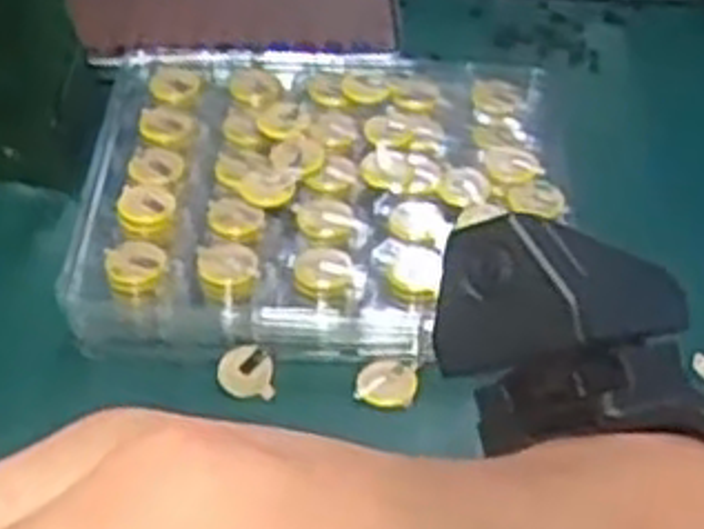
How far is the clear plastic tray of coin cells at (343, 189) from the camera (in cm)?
47.8
